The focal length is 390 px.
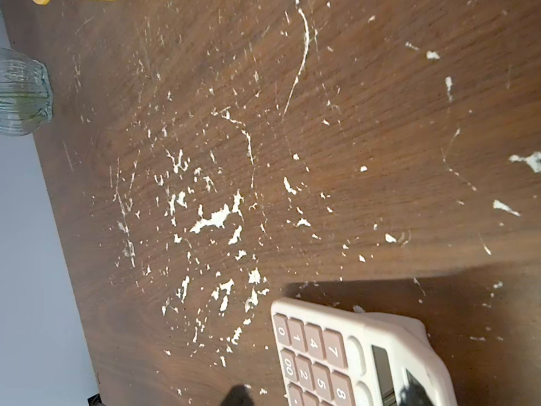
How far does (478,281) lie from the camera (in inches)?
6.07

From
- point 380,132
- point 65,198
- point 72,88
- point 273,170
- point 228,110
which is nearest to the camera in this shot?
point 380,132

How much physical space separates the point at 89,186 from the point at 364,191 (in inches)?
17.34

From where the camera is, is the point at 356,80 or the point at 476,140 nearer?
the point at 476,140

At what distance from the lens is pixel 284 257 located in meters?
0.25

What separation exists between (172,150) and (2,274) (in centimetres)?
55.0

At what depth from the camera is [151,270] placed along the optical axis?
429mm

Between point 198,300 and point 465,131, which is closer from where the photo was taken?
point 465,131

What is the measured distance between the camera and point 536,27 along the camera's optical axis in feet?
0.40

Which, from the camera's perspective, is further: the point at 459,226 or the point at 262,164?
the point at 262,164

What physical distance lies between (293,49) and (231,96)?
0.212 feet

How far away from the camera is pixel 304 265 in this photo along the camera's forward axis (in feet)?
0.78

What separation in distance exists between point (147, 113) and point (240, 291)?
171 mm

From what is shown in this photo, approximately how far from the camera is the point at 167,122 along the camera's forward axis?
0.33m

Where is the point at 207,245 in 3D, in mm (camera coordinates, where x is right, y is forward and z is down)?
(-49, 327, 32)

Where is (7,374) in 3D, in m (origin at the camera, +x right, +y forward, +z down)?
(-0.431, 0.712, 0.265)

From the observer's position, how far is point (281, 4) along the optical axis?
20.9 cm

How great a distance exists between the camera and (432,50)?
14.9 centimetres

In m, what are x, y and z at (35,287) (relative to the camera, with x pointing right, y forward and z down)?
(-0.405, 0.742, 0.137)

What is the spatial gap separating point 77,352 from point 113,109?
20.84 inches

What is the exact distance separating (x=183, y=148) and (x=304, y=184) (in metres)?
0.14

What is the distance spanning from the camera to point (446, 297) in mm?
167

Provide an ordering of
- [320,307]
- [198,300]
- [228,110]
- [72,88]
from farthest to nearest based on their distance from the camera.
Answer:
[72,88], [198,300], [228,110], [320,307]
